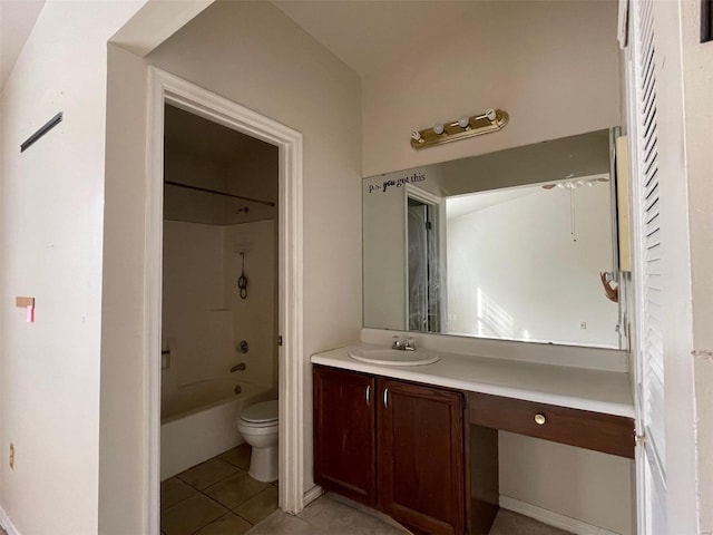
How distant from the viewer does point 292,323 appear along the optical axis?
78.3 inches

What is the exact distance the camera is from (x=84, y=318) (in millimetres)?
1266

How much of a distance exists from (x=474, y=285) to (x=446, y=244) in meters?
0.31

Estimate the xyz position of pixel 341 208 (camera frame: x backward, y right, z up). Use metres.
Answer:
(-2.36, -0.10, 0.40)

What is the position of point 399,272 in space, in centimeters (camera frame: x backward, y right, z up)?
(-238, 30, -3)

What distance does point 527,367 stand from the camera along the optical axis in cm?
175

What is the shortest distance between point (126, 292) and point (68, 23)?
48.3 inches

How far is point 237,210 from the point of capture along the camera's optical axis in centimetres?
365

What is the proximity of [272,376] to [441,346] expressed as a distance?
5.84 ft

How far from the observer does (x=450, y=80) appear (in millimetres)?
2184

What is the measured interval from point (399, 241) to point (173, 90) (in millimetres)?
1530

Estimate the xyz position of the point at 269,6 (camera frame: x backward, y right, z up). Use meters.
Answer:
(-1.89, -0.48, 1.44)

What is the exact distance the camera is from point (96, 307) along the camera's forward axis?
3.93 ft

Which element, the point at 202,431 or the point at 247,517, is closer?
the point at 247,517

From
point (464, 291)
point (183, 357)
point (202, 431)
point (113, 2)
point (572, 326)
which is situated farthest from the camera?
point (183, 357)

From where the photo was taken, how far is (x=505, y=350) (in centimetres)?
193

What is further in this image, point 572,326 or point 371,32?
point 371,32

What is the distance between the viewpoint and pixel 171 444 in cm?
236

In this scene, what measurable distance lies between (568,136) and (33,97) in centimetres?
278

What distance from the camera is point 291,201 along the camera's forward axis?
6.56 ft

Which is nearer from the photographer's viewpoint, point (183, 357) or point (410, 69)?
point (410, 69)

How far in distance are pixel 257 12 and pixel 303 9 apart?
278 millimetres

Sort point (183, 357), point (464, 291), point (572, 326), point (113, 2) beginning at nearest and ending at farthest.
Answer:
point (113, 2) → point (572, 326) → point (464, 291) → point (183, 357)
